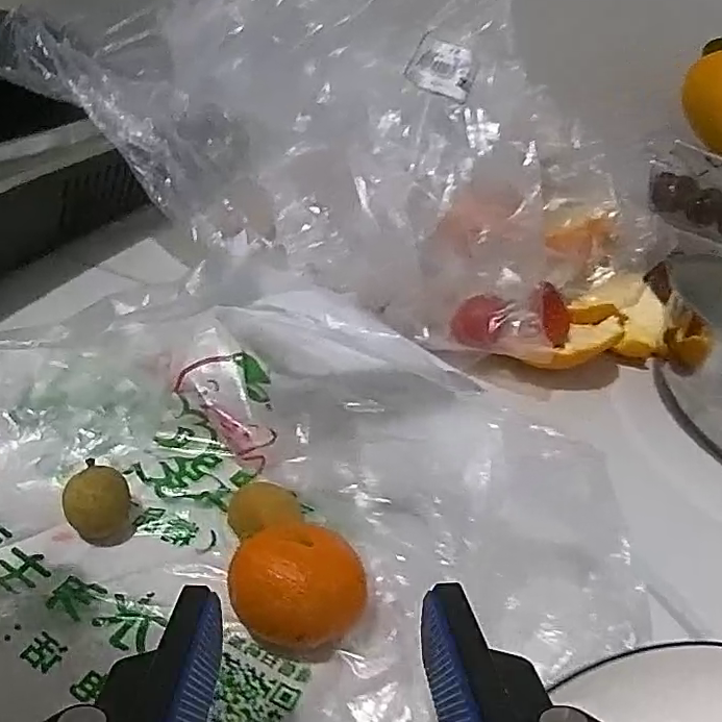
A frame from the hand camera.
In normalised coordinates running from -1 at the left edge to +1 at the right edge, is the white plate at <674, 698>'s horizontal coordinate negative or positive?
positive
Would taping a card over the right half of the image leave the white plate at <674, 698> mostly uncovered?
no
